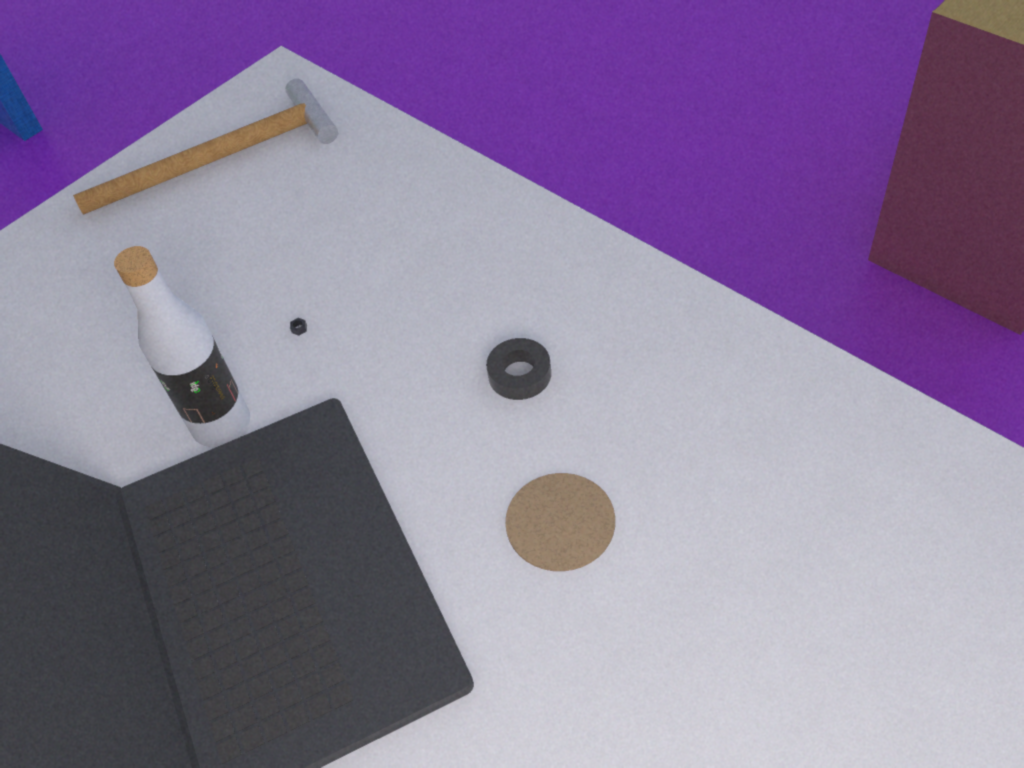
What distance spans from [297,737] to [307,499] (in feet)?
0.718

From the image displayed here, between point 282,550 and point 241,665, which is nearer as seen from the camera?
point 241,665

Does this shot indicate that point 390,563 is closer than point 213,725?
No

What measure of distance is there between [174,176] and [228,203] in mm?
85

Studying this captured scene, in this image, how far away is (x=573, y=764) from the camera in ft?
2.635

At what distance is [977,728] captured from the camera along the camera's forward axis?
2.599 feet

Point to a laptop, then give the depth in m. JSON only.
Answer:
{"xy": [214, 609], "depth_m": 0.897}

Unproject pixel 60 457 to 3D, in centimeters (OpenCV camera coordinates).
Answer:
(-44.3, 7.2, 102.6)

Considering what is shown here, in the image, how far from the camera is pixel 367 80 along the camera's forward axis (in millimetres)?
2734

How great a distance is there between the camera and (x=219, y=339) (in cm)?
110.1

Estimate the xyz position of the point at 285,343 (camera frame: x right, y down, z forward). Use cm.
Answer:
(-23.6, -4.2, 108.9)

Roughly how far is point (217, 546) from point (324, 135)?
558 millimetres

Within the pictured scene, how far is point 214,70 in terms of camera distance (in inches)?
111.09

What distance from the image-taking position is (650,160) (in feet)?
8.035

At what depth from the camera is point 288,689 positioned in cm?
84.7

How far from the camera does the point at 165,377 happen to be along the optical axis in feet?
3.054

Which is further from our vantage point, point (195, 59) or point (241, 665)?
point (195, 59)

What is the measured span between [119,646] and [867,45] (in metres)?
2.416
